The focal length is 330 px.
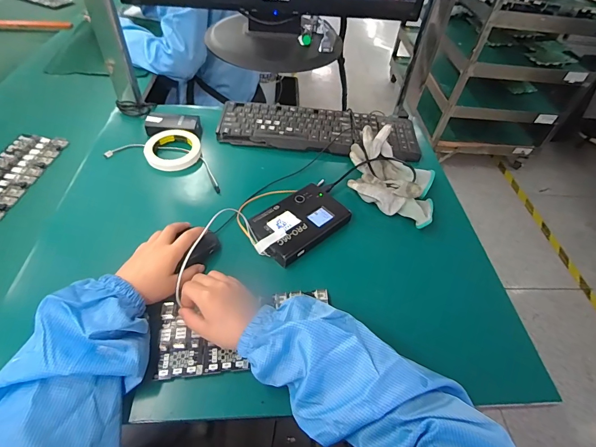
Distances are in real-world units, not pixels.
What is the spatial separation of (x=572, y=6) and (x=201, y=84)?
1657 mm

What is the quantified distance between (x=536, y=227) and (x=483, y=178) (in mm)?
390

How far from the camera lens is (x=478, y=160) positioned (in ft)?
6.586

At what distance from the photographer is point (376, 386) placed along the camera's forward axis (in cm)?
33.1

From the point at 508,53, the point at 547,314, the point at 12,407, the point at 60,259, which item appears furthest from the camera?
the point at 508,53

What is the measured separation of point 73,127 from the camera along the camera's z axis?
771mm

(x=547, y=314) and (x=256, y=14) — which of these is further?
(x=547, y=314)

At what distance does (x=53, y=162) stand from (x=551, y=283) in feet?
6.117

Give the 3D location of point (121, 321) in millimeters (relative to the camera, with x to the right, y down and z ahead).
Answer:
(-194, 107, 367)

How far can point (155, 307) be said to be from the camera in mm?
433

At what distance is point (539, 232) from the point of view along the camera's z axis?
1.580 metres

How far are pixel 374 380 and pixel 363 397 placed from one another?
1.9cm

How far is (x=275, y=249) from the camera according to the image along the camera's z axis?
50.9cm

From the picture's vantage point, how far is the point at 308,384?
34.6 cm

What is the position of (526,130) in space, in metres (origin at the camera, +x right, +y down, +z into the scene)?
(1.257, -0.510, 1.834)

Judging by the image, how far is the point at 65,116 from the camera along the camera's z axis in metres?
0.797

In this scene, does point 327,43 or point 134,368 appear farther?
point 327,43

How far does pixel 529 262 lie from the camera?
1.587 m

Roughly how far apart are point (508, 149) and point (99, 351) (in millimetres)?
2146

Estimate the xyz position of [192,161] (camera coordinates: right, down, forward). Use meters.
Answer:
(-0.206, -0.121, 0.650)

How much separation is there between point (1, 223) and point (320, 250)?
539 mm

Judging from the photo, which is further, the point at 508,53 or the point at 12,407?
the point at 508,53

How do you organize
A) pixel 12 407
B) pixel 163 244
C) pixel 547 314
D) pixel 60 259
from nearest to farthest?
1. pixel 12 407
2. pixel 163 244
3. pixel 60 259
4. pixel 547 314
